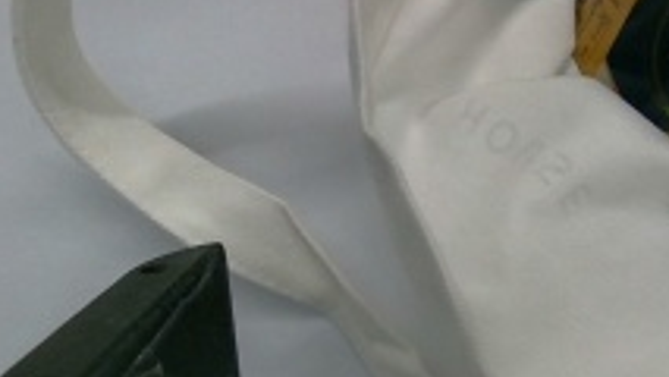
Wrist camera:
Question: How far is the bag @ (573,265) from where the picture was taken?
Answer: 0.16 metres

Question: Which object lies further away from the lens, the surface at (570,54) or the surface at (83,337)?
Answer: the surface at (570,54)

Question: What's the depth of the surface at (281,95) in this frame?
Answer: 0.25 metres

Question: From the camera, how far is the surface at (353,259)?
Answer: 0.21 metres

